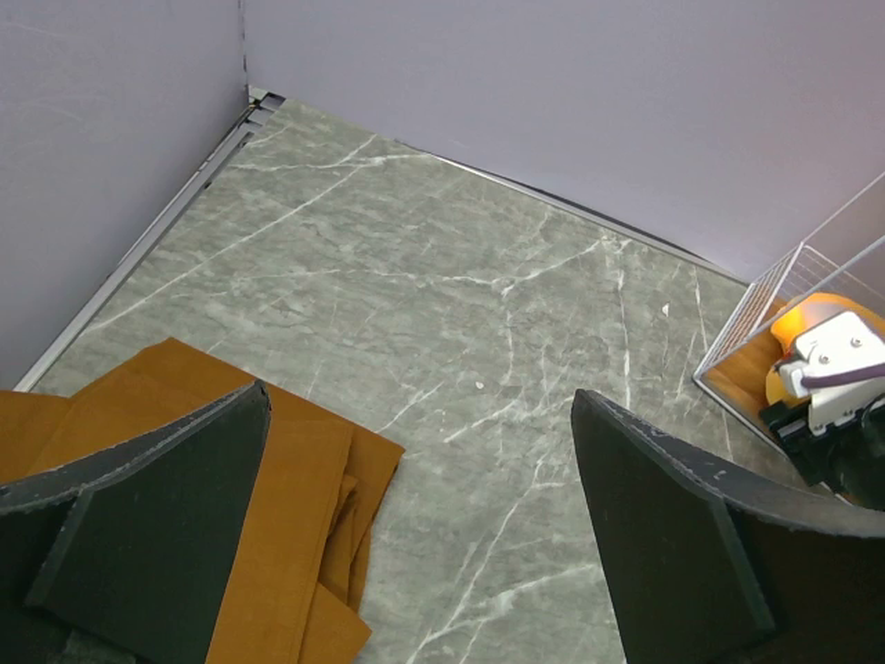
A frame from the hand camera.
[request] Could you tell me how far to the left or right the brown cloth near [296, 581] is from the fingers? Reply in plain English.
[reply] Should be 80 mm to the left.
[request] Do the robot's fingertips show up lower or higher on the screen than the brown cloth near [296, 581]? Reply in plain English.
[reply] In the photo, the robot's fingertips appear higher than the brown cloth near [296, 581].
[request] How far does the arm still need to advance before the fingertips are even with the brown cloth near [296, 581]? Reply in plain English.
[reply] 8 mm.
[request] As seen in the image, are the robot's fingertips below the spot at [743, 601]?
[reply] No.
